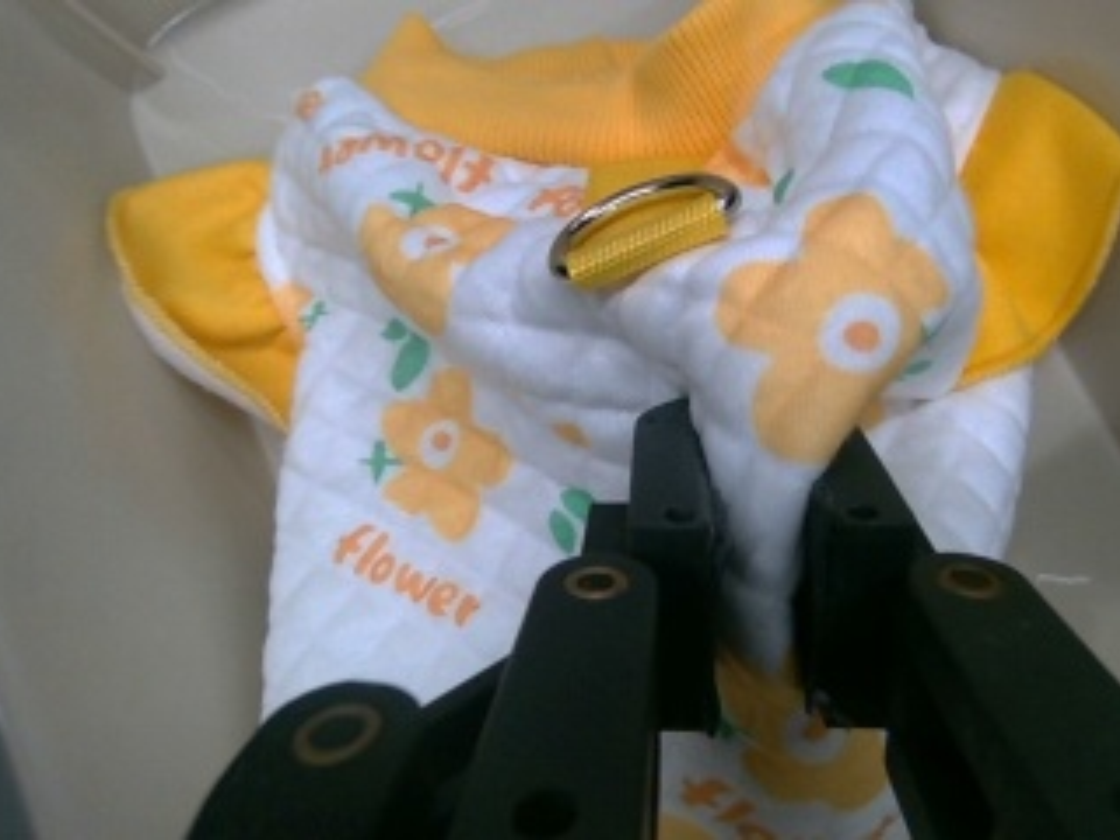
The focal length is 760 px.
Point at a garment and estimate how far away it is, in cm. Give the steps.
Location: (428, 428)
Edges: (114, 217), (1011, 490)
Apparent size = √((1011 − 114)² + (490 − 217)²) = 938 px
Actual size ≈ 18.7 cm
Distance = focal length × actual size / apparent size = 760 × 18.7 / 938 = 15.2 cm
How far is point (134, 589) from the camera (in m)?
0.125
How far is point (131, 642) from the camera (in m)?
0.119
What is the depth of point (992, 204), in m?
0.141
